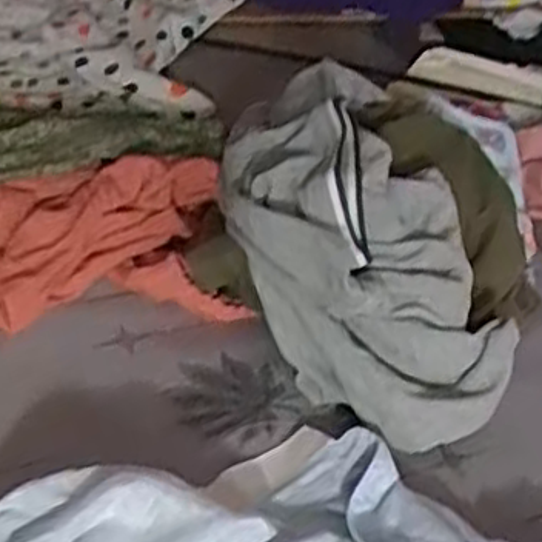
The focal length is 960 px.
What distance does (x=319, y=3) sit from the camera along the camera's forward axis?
127.9 cm

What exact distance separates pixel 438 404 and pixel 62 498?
10.01 inches

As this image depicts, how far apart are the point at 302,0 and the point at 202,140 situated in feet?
1.370

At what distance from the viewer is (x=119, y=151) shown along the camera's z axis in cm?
90.6

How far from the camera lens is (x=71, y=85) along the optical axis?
1099 mm

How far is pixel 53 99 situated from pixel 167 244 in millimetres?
339

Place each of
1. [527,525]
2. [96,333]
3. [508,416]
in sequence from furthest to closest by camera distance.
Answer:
[96,333] > [508,416] > [527,525]

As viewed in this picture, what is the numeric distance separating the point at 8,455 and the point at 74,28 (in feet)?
2.125

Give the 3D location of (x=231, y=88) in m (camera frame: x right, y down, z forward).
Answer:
(-0.046, -0.215, 1.146)

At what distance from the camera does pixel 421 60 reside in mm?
1191

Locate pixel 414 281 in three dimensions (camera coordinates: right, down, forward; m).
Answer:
(0.099, 0.007, 0.658)

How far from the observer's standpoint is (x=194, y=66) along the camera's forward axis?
3.804 feet

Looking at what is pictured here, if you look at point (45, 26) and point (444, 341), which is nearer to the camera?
point (444, 341)

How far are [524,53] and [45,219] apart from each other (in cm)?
70.1

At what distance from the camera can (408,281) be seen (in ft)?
2.155

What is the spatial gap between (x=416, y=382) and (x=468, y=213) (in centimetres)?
17.7

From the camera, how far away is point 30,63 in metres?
1.134

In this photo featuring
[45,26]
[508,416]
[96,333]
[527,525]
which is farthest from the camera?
[45,26]

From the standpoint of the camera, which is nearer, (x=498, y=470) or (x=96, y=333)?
(x=498, y=470)

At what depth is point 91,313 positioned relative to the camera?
2.598ft

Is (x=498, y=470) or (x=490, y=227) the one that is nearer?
(x=498, y=470)

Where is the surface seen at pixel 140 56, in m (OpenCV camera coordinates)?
(-0.149, -0.247, 1.128)

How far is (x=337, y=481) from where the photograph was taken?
0.642 m
